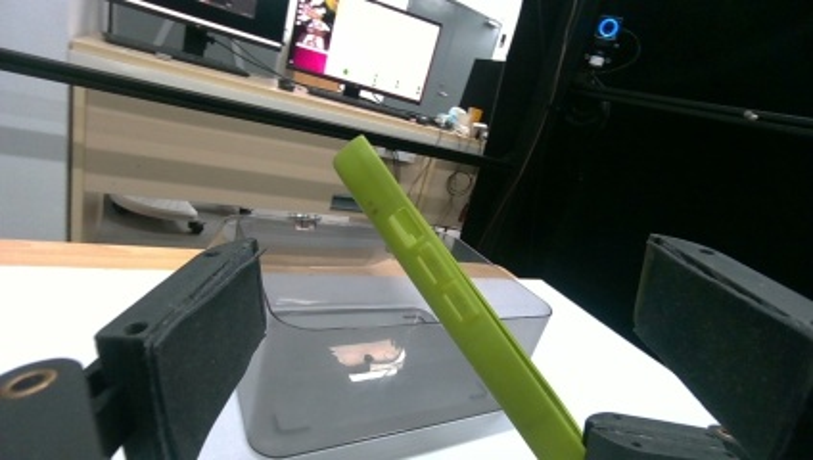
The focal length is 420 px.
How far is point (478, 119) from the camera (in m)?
2.06
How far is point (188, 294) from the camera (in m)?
0.07
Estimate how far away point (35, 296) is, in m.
0.33
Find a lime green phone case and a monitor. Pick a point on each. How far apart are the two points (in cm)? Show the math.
Lime green phone case: at (524, 393), depth ≈ 12.0 cm
Monitor: at (363, 43), depth ≈ 174.9 cm
Gap in the image plane ≈ 86.0 cm
Depth gap = 174.9 - 12.0 = 162.9 cm
Distance = √(gap in the image plane² + depth gap²) = √(86.0² + 162.9²) = 184.2 cm
